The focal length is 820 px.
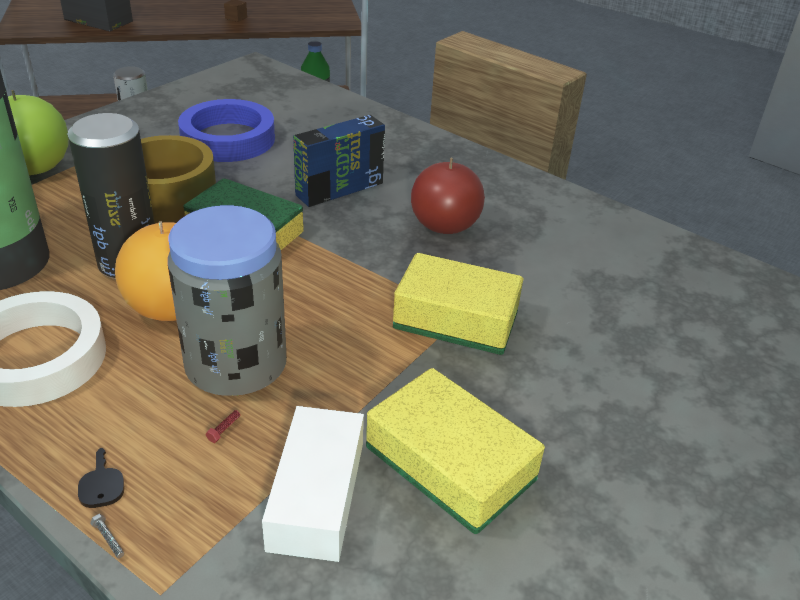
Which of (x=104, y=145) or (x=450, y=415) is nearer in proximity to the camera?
(x=450, y=415)

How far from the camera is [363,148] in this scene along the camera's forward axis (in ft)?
2.646

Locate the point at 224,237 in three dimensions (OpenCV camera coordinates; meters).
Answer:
(-0.117, -0.042, 0.545)

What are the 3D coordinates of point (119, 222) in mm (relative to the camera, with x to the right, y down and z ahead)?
(-227, -63, 661)

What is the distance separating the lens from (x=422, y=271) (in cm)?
66.8

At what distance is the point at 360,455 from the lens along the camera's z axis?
562 mm

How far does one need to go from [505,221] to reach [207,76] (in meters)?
0.465

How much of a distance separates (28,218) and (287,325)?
0.233m

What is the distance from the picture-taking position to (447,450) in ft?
1.719

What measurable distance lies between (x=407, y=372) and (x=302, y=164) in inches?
10.31

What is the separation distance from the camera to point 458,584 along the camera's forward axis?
19.25 inches

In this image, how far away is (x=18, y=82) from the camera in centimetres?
251.7

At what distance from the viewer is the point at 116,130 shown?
2.068 ft

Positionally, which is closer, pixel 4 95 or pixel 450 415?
pixel 450 415

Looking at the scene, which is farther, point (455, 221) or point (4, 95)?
point (455, 221)

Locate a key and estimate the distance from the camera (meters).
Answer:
(101,484), 0.528 meters

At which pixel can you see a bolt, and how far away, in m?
(221, 427), 0.567 m

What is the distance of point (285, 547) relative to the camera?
0.494 m

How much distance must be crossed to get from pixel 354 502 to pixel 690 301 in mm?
364
